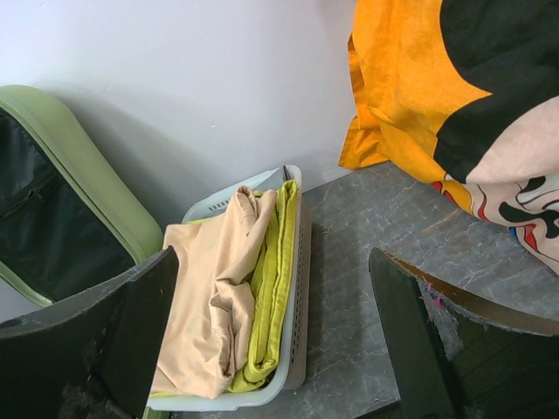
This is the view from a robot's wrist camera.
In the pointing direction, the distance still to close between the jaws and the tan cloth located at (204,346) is 0.053 m.
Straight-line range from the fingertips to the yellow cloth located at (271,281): 0.265 m.
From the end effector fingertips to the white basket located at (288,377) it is 0.287 m.
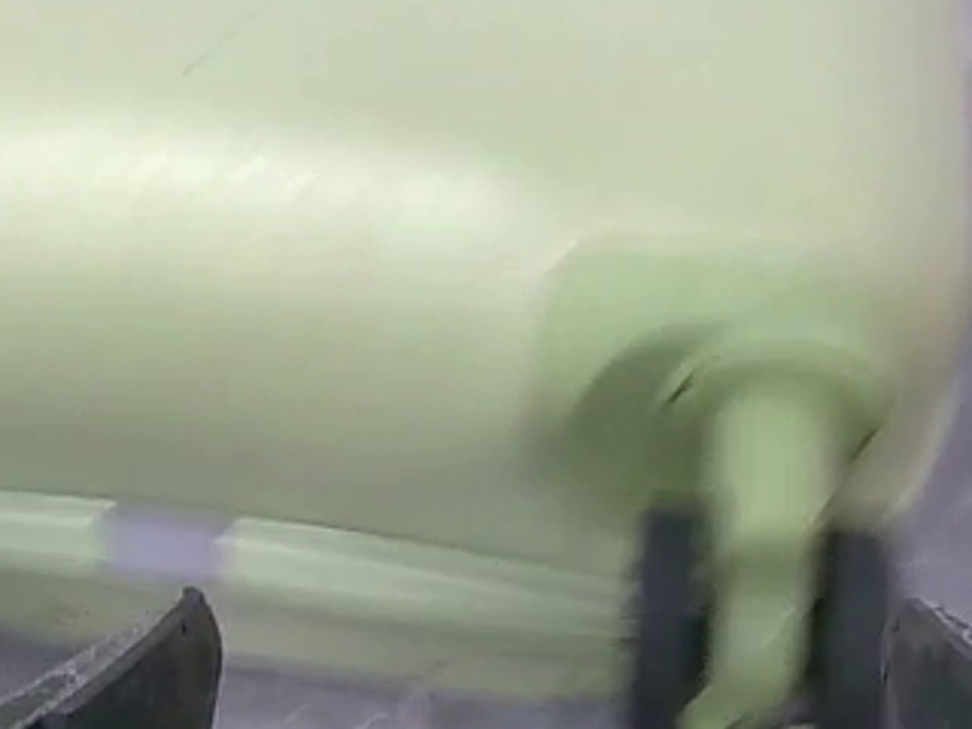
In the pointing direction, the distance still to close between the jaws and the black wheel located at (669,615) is 0.044 m.
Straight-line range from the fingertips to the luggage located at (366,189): 0.105 m.
